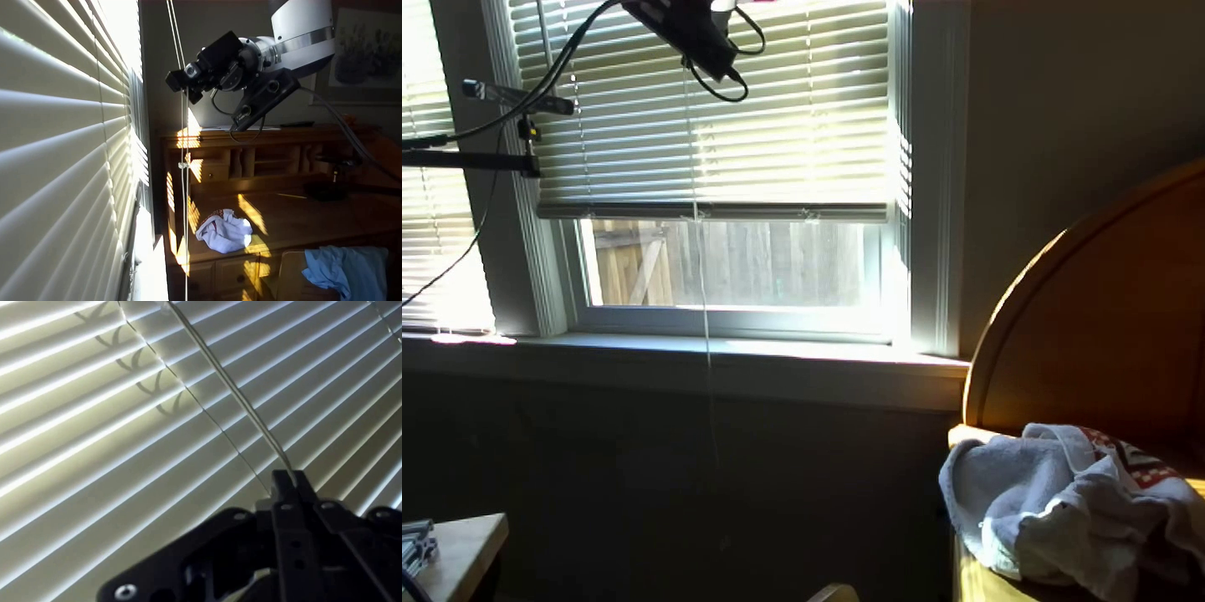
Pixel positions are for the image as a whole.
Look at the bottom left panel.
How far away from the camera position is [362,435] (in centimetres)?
30.7

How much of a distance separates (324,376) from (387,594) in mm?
274

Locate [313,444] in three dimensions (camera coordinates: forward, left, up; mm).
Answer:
(287, -99, 6)

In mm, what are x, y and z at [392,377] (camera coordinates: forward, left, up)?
(345, -205, 79)

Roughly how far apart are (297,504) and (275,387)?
184 mm

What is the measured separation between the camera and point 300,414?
11.55 inches

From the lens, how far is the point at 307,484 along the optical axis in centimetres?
14.7

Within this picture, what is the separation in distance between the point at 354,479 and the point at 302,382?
3.94 inches

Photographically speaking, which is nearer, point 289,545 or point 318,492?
point 289,545

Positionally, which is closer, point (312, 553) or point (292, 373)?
point (312, 553)

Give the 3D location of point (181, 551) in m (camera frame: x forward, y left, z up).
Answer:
(0.102, 0.006, -0.030)

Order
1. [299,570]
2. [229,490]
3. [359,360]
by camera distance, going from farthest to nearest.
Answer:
[359,360]
[229,490]
[299,570]

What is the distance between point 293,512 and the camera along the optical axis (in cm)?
12.2

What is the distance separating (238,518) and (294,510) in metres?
0.022

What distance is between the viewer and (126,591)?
8.7 cm

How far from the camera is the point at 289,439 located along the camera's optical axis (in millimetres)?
281

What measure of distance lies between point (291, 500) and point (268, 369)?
191 mm

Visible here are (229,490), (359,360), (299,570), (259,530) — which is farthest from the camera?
(359,360)

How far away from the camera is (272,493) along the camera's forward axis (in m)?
0.153

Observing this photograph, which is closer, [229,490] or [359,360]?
[229,490]

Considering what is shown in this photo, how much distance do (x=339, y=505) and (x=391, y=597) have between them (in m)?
0.055

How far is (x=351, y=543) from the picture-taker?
0.094 m

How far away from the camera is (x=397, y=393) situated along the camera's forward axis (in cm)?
34.1
